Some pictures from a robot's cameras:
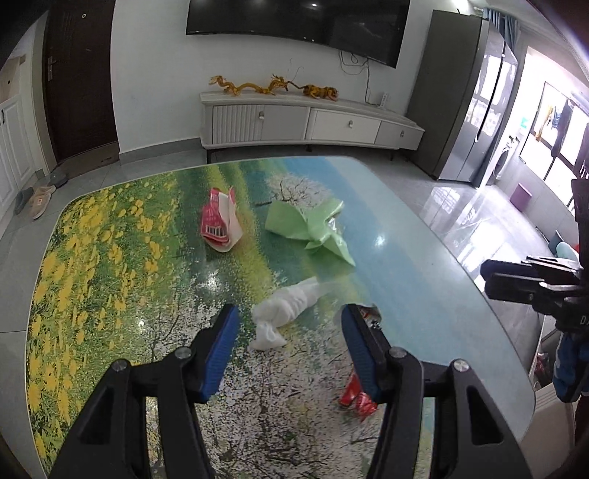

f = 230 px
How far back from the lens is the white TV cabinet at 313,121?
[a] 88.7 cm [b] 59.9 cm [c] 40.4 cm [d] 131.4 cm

d

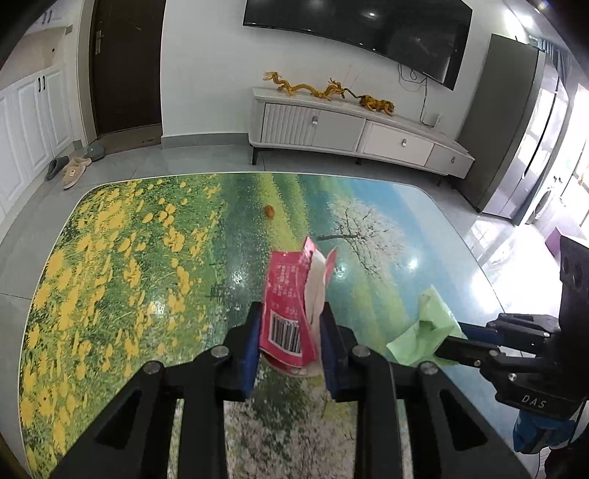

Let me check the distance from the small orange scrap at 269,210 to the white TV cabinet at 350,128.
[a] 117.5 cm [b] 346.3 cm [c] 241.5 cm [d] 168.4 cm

a

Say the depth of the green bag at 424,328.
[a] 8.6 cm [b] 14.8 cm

b

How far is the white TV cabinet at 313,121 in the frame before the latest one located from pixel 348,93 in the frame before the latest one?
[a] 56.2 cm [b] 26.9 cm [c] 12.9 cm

a

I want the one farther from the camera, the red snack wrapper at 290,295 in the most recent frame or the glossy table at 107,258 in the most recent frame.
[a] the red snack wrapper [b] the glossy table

b

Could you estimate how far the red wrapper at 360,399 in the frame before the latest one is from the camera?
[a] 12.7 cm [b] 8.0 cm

a

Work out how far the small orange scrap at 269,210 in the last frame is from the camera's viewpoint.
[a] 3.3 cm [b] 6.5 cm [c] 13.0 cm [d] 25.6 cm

d

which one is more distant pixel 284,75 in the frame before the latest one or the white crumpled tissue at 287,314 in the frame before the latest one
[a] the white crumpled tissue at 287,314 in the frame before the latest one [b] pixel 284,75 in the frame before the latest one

b

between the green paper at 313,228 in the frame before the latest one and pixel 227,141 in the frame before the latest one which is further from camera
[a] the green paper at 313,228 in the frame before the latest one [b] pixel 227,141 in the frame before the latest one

b

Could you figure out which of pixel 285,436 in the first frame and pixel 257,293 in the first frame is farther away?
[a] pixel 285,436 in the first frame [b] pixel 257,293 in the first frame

b

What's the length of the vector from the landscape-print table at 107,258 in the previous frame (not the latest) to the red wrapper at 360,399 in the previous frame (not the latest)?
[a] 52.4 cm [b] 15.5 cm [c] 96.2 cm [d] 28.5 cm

d

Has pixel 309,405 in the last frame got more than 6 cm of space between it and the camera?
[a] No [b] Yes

b

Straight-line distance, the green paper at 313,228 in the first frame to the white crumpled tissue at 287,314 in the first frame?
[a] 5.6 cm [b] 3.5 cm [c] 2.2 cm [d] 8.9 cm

d

